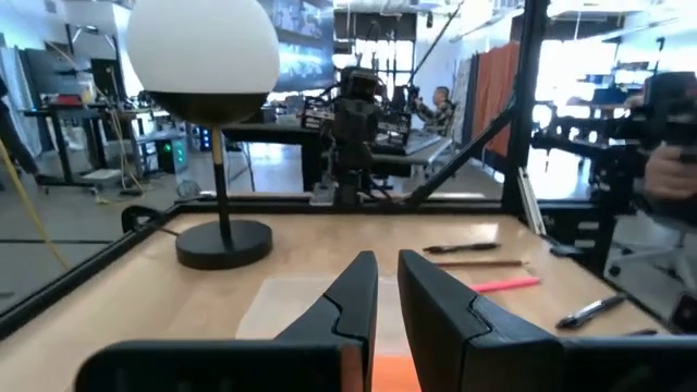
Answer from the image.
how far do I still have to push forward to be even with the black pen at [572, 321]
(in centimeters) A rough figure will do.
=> 24
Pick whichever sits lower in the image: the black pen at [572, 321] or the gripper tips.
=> the black pen at [572, 321]
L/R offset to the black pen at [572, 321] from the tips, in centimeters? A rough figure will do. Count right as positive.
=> 24
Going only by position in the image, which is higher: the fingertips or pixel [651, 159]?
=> pixel [651, 159]
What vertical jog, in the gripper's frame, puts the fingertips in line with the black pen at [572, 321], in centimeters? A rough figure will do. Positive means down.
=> 21
